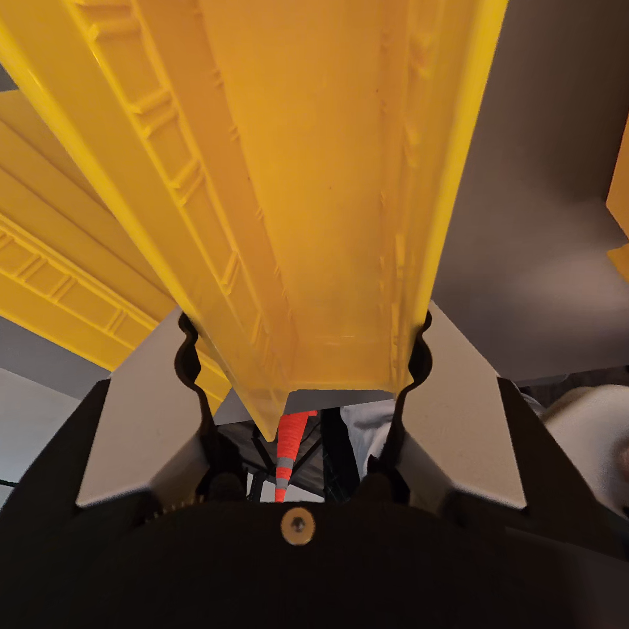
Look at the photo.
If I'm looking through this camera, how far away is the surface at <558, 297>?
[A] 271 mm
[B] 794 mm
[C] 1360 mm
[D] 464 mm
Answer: [A] 271 mm
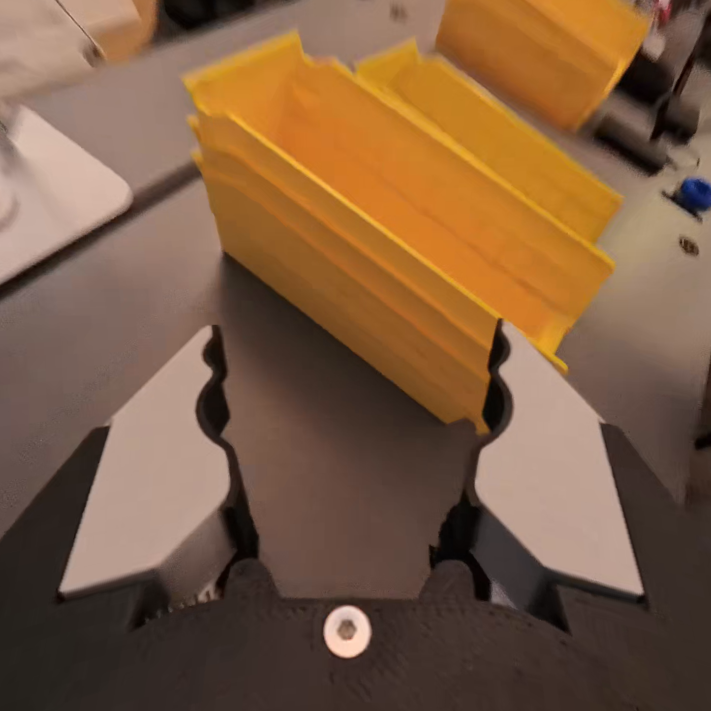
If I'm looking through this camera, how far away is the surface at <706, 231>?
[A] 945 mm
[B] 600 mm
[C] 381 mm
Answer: [B] 600 mm
